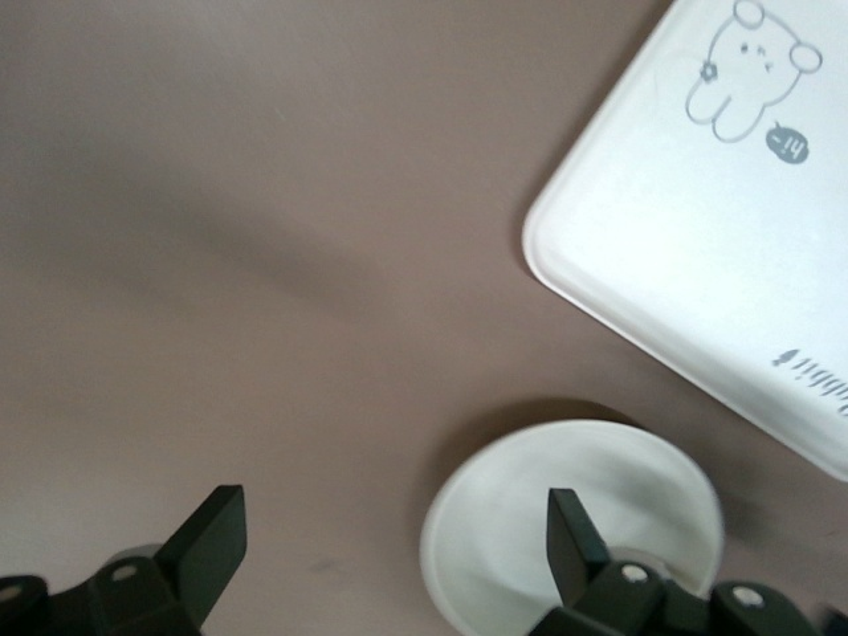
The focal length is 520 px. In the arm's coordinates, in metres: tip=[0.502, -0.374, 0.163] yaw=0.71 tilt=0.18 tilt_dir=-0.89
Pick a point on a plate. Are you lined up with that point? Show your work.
Plate: at (530, 510)
Where the gripper would land: (413, 349)
Gap right in the picture ≈ 0.081 m
Gap up in the picture ≈ -0.124 m
Picture right, in the arm's axes = (cos(yaw), sin(yaw)) = (cos(0.71), sin(0.71)) = (0.758, 0.652)
Picture up, in the arm's axes = (-sin(yaw), cos(yaw)) = (-0.652, 0.758)
Move = gap right * picture right + gap up * picture up = 0.081 * (0.758, 0.652) + (-0.124) * (-0.652, 0.758) = (0.142, -0.041) m
Goal = tip + move = (0.502, -0.374) + (0.142, -0.041) = (0.644, -0.415) m
Distance to move = sqrt(0.142^2 + (-0.041)^2) = 0.148 m
Lined up (within 0.02 m)? 0.148 >= 0.02, so no
